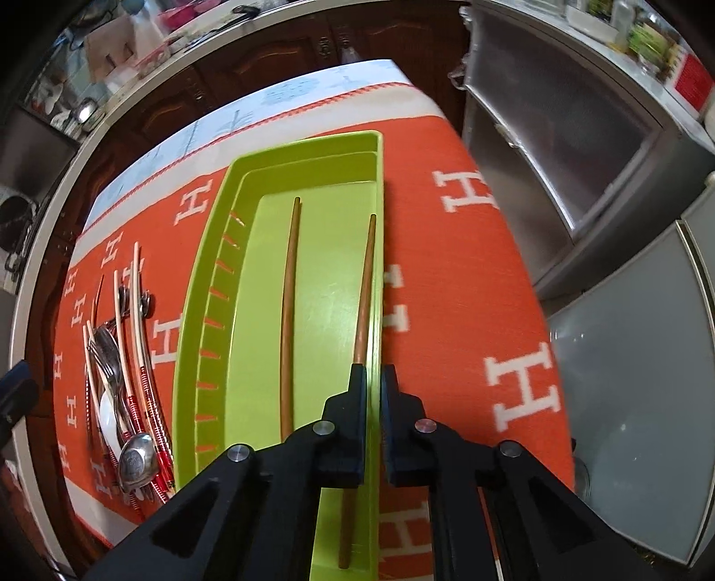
What distance separates pixel column 178, row 435 from the camera, in millimetres? Spell it out.

One hundred fifteen millimetres.

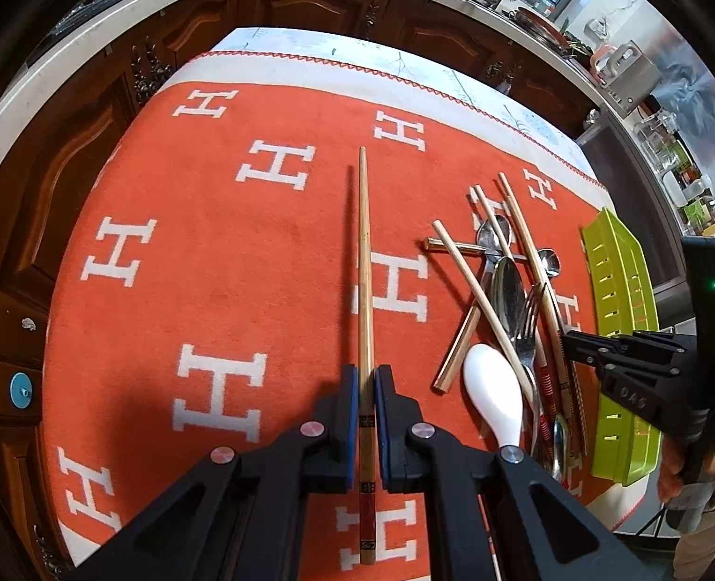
What distance separates pixel column 399, row 431 from the camera, in millimetres? Spell it out.

Seventy-six millimetres.

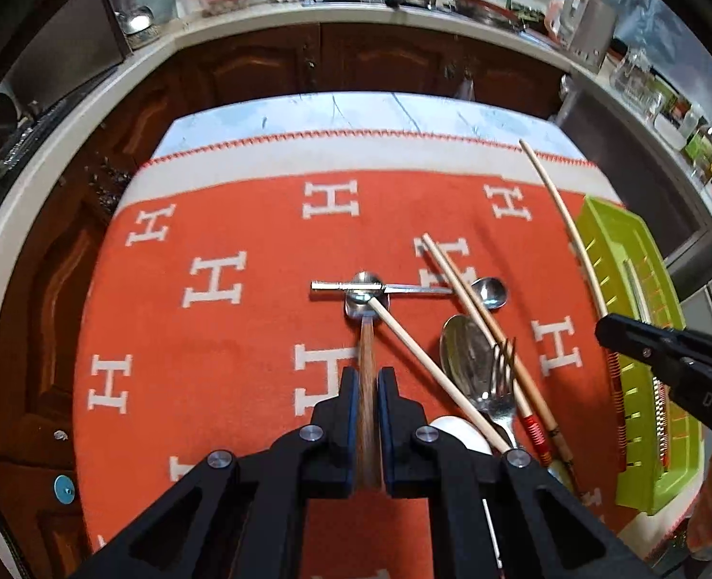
What distance separates pixel column 349, row 163 from the camera, in millimetres? Spell it out.

Two hundred seventy-one millimetres.

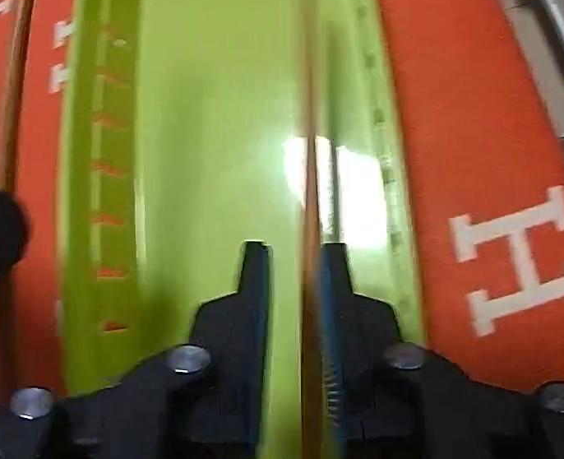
What distance separates pixel column 423, row 243 from the camera, in millimetres? Spell it out.

One hundred eighty-one millimetres.

